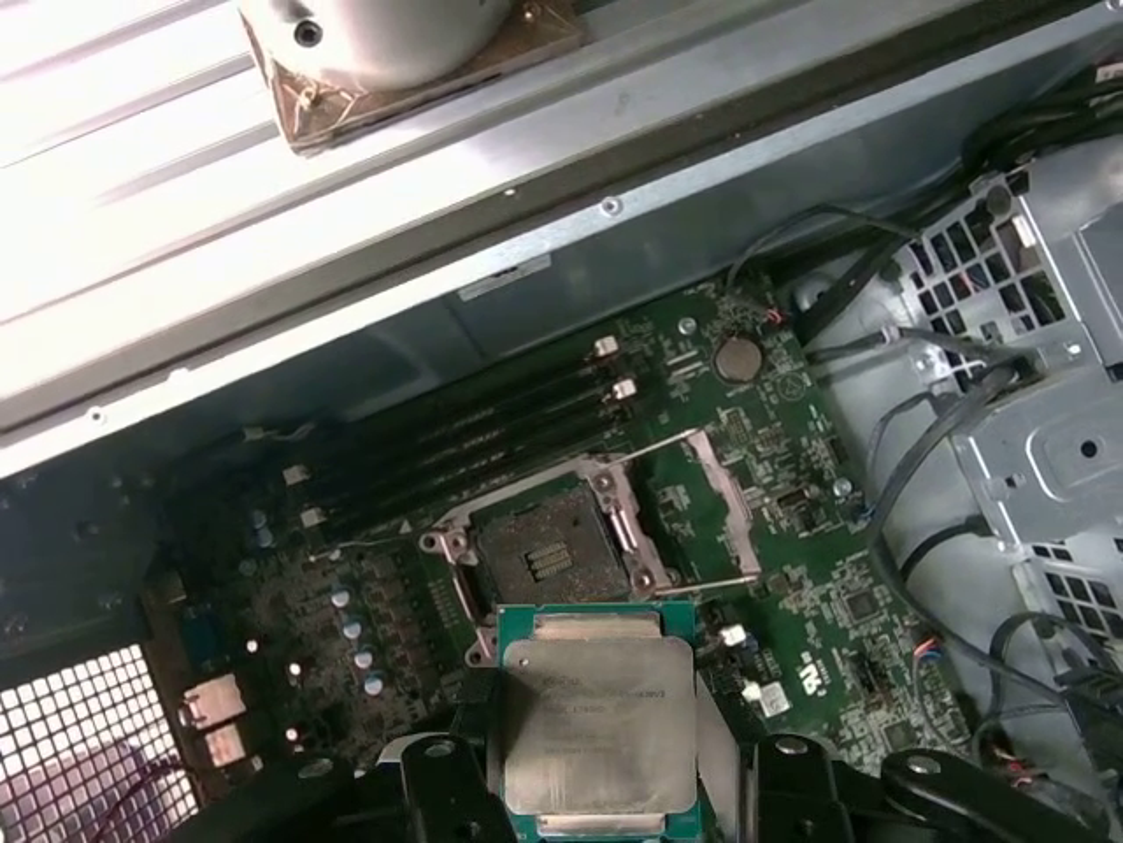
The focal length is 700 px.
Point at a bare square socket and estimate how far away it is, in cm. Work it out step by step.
Position in the image: (550, 559)
Endpoints: (493, 584), (609, 536)
Apparent size = sqrt((609 - 493)^2 + (584 - 536)^2) = 126 px
Actual size: about 5.5 cm
Distance from the camera = focal length * actual size / apparent size = 700 * 5.5 / 126 = 30.6 cm
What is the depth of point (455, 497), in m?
0.317
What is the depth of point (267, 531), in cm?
31.0
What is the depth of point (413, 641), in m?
0.307
